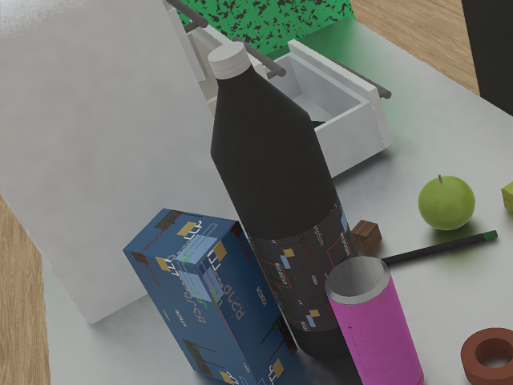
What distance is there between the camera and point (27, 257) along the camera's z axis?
267.3 centimetres

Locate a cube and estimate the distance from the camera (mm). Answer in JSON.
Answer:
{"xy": [366, 235], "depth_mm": 776}

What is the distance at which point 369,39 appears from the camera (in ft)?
4.00

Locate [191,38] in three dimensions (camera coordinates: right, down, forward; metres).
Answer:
(-0.092, -0.219, 1.017)

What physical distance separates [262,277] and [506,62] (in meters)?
0.90

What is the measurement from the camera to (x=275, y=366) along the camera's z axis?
0.68m

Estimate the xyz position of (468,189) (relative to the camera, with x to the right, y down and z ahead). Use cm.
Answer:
(22.1, -0.3, 74.7)

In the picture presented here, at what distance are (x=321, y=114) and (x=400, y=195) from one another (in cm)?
24.2

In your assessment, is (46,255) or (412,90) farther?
(412,90)

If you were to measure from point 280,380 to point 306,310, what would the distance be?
0.09 m

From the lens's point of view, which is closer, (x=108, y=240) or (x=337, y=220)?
(x=337, y=220)

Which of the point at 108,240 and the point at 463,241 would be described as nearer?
the point at 463,241

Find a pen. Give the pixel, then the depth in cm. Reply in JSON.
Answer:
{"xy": [440, 247], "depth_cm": 74.5}

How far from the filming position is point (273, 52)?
1317 millimetres

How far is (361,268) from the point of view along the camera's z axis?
1.869 feet

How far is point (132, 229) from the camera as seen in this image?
2.698 feet

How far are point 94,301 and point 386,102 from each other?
497 millimetres

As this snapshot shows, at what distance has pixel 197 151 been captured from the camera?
2.660 ft

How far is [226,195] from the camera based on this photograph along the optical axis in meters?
0.85
